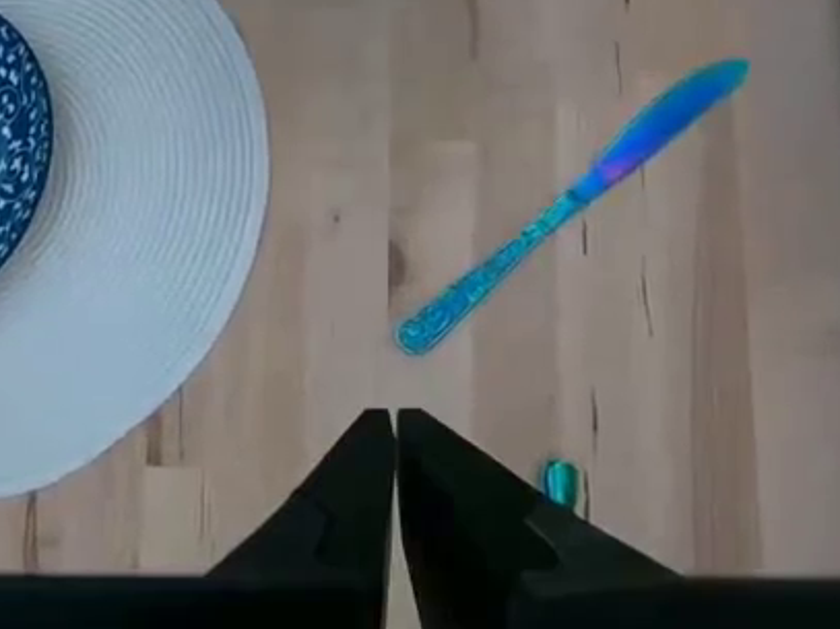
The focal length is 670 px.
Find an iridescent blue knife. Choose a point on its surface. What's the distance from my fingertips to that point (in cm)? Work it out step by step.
Where the fingertips would meet: at (390, 432), depth ≈ 10.9 cm
Iridescent blue knife: at (677, 108), depth ≈ 34.2 cm
Forward = object depth - fingertip depth = 34.2 - 10.9 = 23.3 cm
Right of the fingertips ≈ 17.1 cm
Down from the fingertips ≈ -12.7 cm
Straight-line distance = sqrt(forward^2 + right^2 + down^2) = sqrt(23.3^2 + 17.1^2 + (-12.7)^2) = 31.6 cm
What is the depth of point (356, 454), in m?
0.085
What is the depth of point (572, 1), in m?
0.361
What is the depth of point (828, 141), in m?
0.327
